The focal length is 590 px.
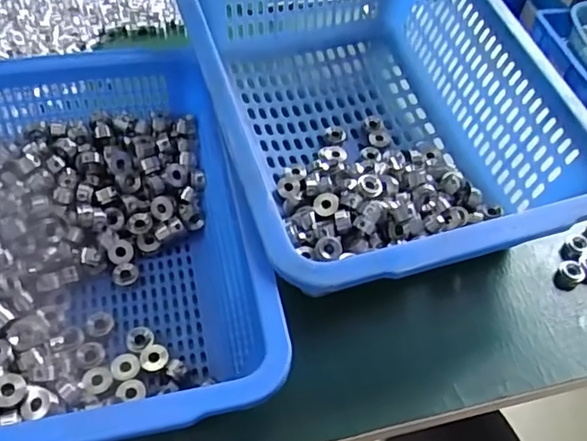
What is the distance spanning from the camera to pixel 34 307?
41.5 centimetres

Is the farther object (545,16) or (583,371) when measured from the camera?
(545,16)

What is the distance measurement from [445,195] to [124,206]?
0.862 ft

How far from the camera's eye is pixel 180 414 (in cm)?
31.1

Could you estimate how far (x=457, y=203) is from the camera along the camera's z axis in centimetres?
51.4

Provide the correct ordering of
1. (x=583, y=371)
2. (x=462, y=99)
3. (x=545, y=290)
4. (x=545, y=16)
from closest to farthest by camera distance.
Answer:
1. (x=583, y=371)
2. (x=545, y=290)
3. (x=462, y=99)
4. (x=545, y=16)

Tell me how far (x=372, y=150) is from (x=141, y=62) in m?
0.218

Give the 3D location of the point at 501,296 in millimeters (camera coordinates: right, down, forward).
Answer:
(168, 62, 474)

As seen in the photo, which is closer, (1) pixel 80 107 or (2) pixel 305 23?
(1) pixel 80 107

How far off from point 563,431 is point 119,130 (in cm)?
109.9

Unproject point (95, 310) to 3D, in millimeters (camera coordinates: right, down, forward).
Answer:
(-147, 67, 435)

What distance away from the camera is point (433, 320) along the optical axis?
1.541 ft

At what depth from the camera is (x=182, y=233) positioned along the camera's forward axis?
1.538ft

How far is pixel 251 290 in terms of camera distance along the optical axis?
352 mm

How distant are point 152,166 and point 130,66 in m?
0.088

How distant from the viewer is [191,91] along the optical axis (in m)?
0.501

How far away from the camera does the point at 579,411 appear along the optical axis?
119.1 centimetres

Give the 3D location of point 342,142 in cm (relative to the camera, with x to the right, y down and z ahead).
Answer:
(4.7, -7.4, 56.1)

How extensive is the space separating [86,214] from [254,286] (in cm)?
17.0

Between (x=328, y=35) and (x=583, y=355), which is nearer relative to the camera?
(x=583, y=355)

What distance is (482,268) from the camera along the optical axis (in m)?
0.493

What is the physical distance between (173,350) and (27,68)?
9.94 inches

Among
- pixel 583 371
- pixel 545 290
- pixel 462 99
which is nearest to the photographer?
pixel 583 371
